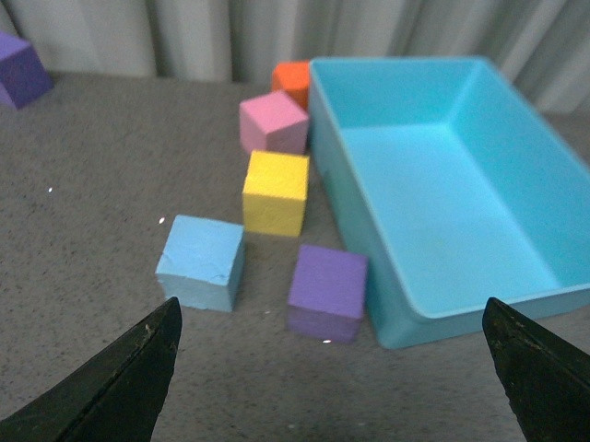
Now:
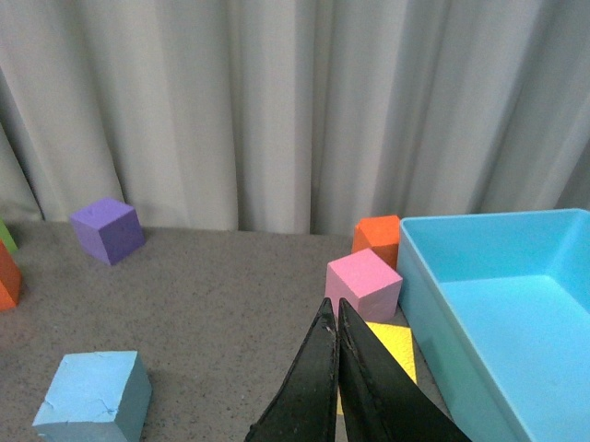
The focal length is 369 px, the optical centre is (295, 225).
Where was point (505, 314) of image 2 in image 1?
[400, 155]
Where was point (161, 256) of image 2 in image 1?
[73, 101]
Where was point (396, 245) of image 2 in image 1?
[308, 87]
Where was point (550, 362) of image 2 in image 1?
[426, 191]
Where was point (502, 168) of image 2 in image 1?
[423, 17]
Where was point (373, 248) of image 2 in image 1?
[286, 90]
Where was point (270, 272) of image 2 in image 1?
[189, 117]
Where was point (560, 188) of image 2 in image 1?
[471, 41]
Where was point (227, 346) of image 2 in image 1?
[146, 181]
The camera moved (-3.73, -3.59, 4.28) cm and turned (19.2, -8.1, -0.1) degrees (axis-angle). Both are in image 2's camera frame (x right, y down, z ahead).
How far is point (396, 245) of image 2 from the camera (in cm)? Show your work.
In image 1: (308, 87)
Lens distortion: small
Corrected for the turn = (308, 87) rotated by (-19.2, 8.1, 0.1) degrees = (359, 216)
Disparity in x = 359 - 396 = -37 px
Pixels from centre = 359 - 295 = 64 px
Depth = (focal length × move right - pixels from centre × move ahead) / disparity = (369 × (-3.73) - 64 × 4.28) / (-37) = (-1376.37 - 273.92) / (-37) = -1650.29 / (-37) = 44.6 cm
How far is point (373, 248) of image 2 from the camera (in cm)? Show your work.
In image 1: (286, 90)
Lens distortion: small
Corrected for the turn = (286, 90) rotated by (-19.2, 8.1, 0.1) degrees = (338, 219)
Disparity in x = 338 - 373 = -35 px
Pixels from centre = 338 - 295 = 43 px
Depth = (focal length × move right - pixels from centre × move ahead) / disparity = (369 × (-3.73) - 43 × 4.28) / (-35) = (-1376.37 - 184.04) / (-35) = -1560.41 / (-35) = 44.6 cm
